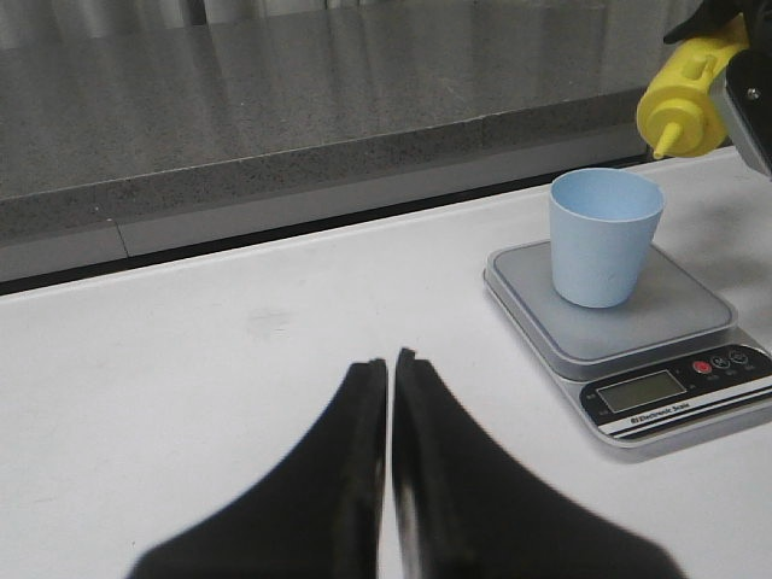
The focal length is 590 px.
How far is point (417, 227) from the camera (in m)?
0.618
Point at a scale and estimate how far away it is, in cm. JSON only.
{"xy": [655, 367], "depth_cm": 40.7}
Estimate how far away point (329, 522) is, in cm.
6.4
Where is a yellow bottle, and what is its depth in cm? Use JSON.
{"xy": [677, 117], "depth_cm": 40.4}
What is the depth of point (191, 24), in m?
1.077
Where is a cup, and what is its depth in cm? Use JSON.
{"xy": [596, 246], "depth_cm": 39.6}
